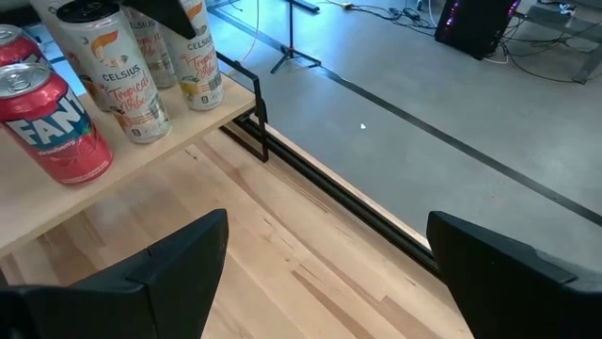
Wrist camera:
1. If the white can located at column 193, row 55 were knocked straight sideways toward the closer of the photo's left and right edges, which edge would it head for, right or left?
left
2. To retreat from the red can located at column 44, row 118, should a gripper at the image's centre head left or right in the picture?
right
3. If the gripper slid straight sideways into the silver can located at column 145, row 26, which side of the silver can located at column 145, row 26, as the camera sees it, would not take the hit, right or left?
left
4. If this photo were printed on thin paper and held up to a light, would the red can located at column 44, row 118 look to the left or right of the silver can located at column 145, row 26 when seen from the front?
left
